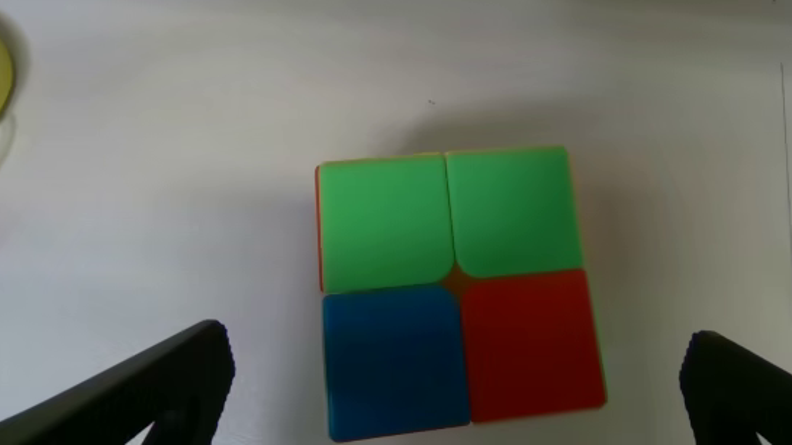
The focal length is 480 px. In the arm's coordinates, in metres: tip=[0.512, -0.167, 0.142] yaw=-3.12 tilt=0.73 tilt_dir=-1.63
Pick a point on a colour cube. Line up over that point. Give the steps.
Colour cube: pixel (459, 284)
Going straight down, the gripper lands at: (458, 334)
Error right in the image ≈ -0.001 m
Error up in the image ≈ 0.010 m
Image right, in the arm's axes = (cos(yaw), sin(yaw)) = (cos(-3.12), sin(-3.12)) = (-1.000, -0.022)
Image up, in the arm's axes = (-sin(yaw), cos(yaw)) = (0.022, -1.000)
Move = error right × image right + error up × image up = -0.001 × (-1.000, -0.022) + 0.010 × (0.022, -1.000) = (0.001, -0.010) m
New position = tip + move = (0.512, -0.167) + (0.001, -0.010) = (0.513, -0.177) m
Distance to move = √(0.001² + (-0.010)²) = 0.010 m
Lined up already (within 0.02 m)? 0.010 < 0.02, so yes
